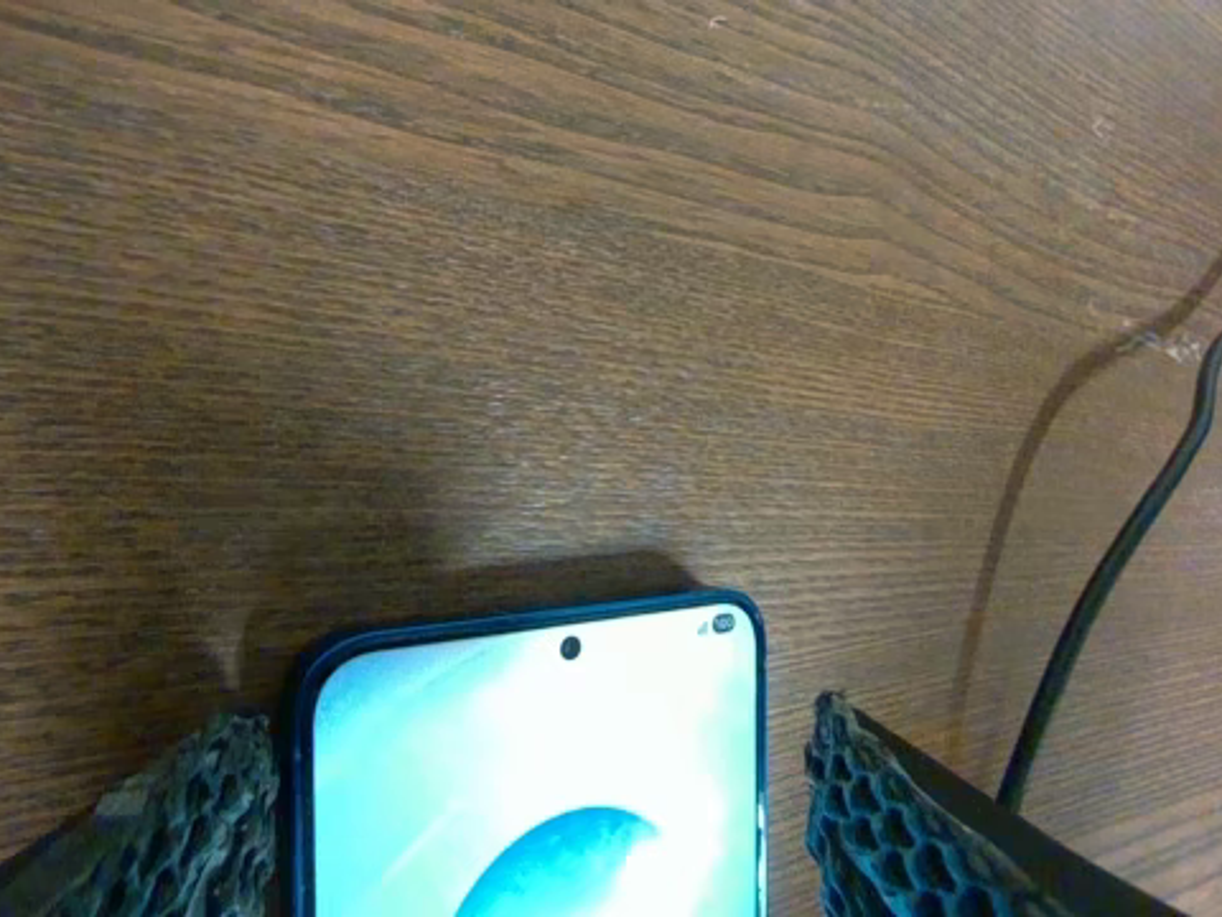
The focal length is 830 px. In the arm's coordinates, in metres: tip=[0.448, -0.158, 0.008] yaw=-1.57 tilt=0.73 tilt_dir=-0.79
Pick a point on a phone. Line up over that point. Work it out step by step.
Phone: at (525, 773)
Where the gripper would land: (474, 719)
Error right in the picture ~ 0.008 m
Error up in the picture ~ -0.009 m
Picture right, in the arm's axes = (cos(yaw), sin(yaw)) = (cos(-1.57), sin(-1.57)) = (0.001, -1.000)
Picture up, in the arm's axes = (-sin(yaw), cos(yaw)) = (1.000, 0.001)
Move = error right * picture right + error up * picture up = 0.008 * (0.001, -1.000) + (-0.009) * (1.000, 0.001) = (-0.009, -0.008) m
New position = tip + move = (0.448, -0.158) + (-0.009, -0.008) = (0.439, -0.166) m
Distance to move = sqrt((-0.009)**2 + (-0.008)**2) = 0.012 m
Lined up before the move (within 0.02 m)? 0.012 < 0.02, so yes
